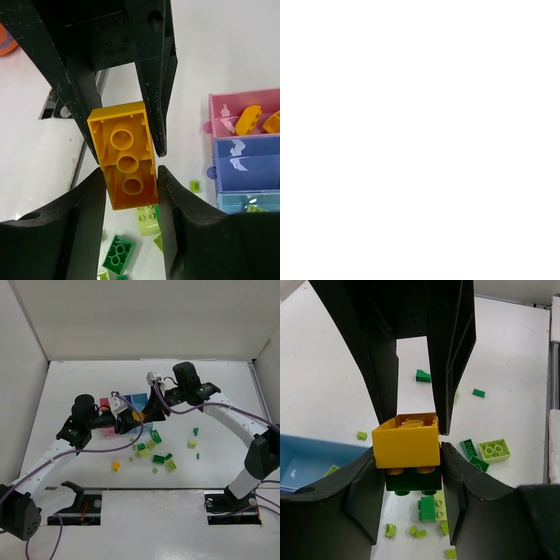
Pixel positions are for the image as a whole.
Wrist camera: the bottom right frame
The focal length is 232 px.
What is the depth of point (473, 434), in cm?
42.0
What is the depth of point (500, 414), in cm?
44.3
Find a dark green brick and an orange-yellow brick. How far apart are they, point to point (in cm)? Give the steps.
Dark green brick: pixel (413, 481), depth ≈ 12.0 cm
Orange-yellow brick: pixel (406, 445), depth ≈ 10.8 cm
Gap across the image ≈ 2.0 cm
Depth gap = 12.0 - 10.8 = 1.2 cm
Total distance = √(gap across the image² + depth gap²) = √(2.0² + 1.2²) = 2.3 cm
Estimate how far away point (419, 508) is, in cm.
33.6
